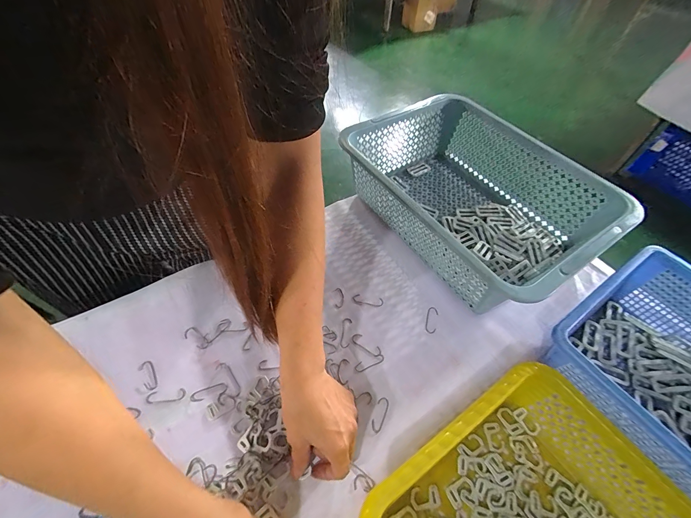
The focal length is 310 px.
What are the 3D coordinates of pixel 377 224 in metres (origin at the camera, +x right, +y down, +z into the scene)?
(0.057, -0.063, 0.556)

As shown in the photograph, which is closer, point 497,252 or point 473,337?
point 473,337

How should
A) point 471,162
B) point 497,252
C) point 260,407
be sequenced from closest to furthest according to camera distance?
1. point 260,407
2. point 497,252
3. point 471,162

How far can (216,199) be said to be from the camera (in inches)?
11.46

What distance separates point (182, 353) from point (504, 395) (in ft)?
1.273

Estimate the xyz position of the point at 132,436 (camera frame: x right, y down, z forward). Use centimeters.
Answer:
(-15.9, 13.2, 23.0)

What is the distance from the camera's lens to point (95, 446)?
0.208 m

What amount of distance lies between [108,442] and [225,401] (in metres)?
0.168

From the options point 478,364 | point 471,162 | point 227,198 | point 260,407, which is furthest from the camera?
point 471,162

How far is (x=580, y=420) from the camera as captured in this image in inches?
12.34

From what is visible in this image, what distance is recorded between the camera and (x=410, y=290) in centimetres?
48.0

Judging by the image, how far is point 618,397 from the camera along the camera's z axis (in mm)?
308

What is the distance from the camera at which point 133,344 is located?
0.411 meters

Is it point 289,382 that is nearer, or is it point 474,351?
point 289,382

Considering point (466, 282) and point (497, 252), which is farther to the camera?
point (497, 252)

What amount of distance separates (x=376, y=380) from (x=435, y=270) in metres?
0.192

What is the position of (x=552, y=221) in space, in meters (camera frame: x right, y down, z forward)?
(0.362, -0.065, 0.539)

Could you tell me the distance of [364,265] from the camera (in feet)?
1.641

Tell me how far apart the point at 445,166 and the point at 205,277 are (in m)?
0.512

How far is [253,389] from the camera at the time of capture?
382 mm

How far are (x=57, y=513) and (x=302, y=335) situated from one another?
0.304m

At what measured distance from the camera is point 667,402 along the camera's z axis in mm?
386

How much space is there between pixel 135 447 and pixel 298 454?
5.99 inches
